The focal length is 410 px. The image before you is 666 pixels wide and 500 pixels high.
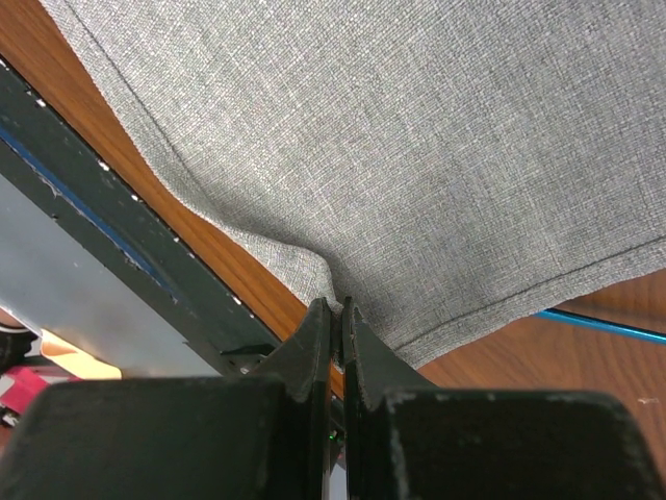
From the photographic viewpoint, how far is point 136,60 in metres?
0.16

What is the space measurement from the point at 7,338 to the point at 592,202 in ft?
3.24

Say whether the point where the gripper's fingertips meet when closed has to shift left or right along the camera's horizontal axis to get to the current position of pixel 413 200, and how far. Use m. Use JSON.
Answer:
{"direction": "right", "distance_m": 0.028}

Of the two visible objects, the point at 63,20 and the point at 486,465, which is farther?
the point at 63,20

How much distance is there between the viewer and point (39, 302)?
0.50 metres

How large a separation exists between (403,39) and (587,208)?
80 millimetres

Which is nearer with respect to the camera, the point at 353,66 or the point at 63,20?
the point at 353,66

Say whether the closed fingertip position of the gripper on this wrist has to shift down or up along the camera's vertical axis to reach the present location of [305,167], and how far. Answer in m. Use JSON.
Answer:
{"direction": "up", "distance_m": 0.052}

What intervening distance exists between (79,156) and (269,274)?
0.425 ft

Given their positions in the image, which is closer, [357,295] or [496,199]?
[496,199]

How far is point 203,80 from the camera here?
0.15 metres

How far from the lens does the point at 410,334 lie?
7.23 inches

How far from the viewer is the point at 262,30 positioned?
13.2 cm

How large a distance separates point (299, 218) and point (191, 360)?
0.29 m

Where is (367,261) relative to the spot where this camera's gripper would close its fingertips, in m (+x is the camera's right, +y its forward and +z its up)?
(0.012, 0.021, 0.016)

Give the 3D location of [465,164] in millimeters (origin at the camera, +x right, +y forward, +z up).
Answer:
(42, 138, 31)

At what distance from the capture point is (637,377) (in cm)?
17.4

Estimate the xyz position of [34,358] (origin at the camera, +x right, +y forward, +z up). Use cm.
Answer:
(-62.8, 82.8, -20.9)

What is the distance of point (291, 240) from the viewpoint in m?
0.18

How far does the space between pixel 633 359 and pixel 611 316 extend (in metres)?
0.03

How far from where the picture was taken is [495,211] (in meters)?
0.14

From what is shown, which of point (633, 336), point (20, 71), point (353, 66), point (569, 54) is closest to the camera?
point (569, 54)

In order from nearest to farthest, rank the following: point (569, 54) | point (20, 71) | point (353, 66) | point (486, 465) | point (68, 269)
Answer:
1. point (486, 465)
2. point (569, 54)
3. point (353, 66)
4. point (20, 71)
5. point (68, 269)

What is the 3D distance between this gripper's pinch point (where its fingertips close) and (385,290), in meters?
0.03

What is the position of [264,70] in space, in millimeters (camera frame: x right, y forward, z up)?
(-26, 141, 64)

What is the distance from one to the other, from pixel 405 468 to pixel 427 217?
131 mm

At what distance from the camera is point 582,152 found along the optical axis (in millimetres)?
124
